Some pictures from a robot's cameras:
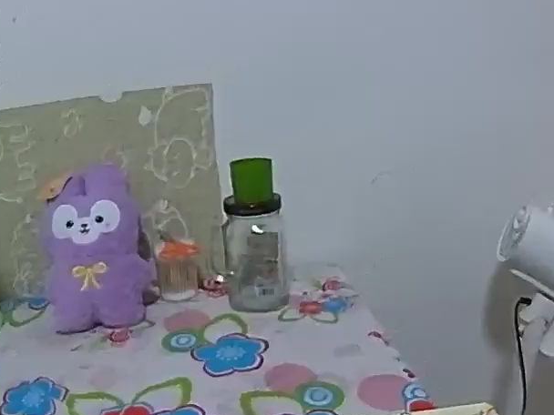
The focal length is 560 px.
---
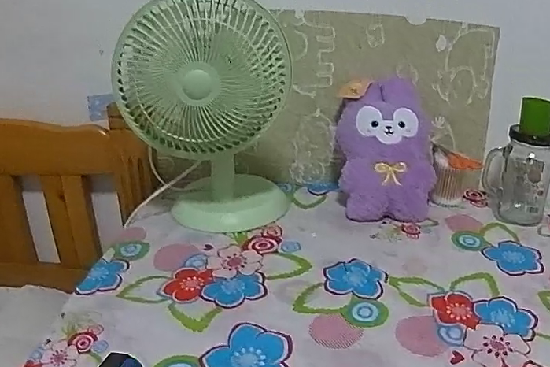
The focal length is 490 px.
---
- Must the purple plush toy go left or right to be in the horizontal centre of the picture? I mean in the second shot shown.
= left
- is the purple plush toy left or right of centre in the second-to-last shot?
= left
